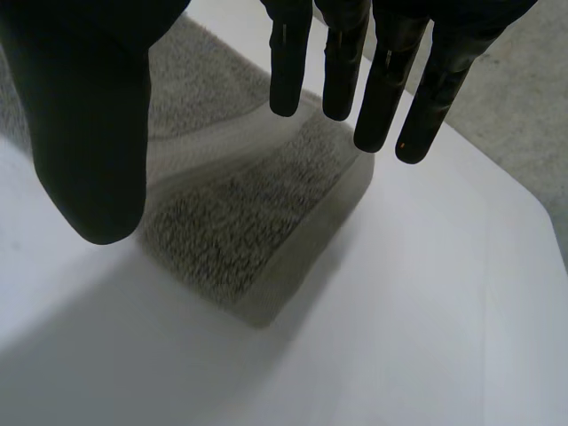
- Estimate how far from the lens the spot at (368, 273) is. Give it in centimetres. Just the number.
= 22.6
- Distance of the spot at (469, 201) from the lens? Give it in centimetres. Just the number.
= 38.4
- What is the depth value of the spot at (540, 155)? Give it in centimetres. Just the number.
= 54.6
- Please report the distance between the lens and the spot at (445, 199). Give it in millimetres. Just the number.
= 352
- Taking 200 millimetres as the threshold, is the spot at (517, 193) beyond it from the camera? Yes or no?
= yes
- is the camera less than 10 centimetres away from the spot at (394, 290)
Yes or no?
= no
